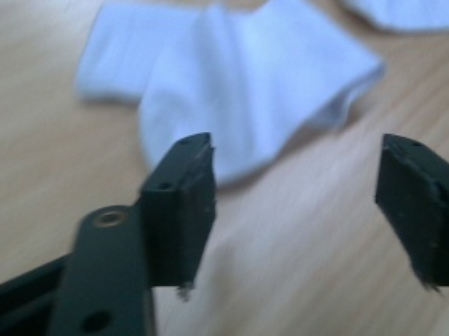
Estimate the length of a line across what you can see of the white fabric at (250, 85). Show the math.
True size ≈ 13.9 cm
Edge pixels: (112, 99), (382, 72)
Size in pixels = √((382 - 112)² + (99 - 72)²) = 271 px
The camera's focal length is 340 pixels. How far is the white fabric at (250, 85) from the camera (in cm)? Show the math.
Distance from the camera = focal length · true size / size in pixels = 340 · 13.9 / 271 = 17.4 cm
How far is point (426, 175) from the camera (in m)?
0.082
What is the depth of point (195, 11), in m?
0.202
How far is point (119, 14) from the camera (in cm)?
19.0
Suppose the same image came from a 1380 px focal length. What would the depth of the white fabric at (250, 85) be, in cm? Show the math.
Distance from the camera = focal length · true size / size in pixels = 1380 · 13.9 / 271 = 70.8 cm
